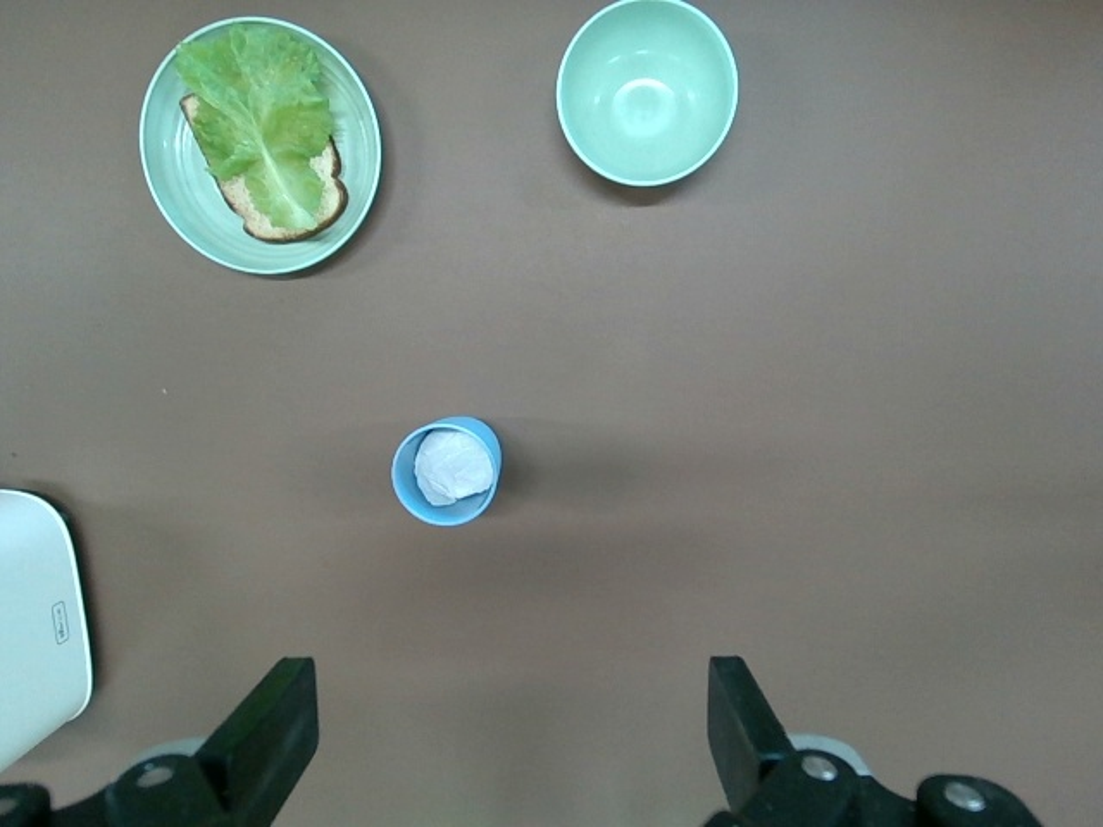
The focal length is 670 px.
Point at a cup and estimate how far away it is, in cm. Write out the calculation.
Location: (466, 509)
Edge pixels: (446, 417), (446, 526)
Apparent size = 526 − 417 = 109 px
Real size ≈ 8.4 cm
Depth = focal length × real size ÷ apparent size = 670 × 8.4 ÷ 109 = 51.6 cm
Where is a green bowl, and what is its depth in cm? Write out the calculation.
Location: (648, 78)
Edge pixels: (557, 93), (736, 93)
Apparent size = 736 − 557 = 179 px
Real size ≈ 13.8 cm
Depth = focal length × real size ÷ apparent size = 670 × 13.8 ÷ 179 = 51.7 cm
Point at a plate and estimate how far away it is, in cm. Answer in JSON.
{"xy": [193, 207], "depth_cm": 56.4}
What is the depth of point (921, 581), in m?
0.609
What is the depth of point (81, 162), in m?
0.572
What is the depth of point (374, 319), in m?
0.587
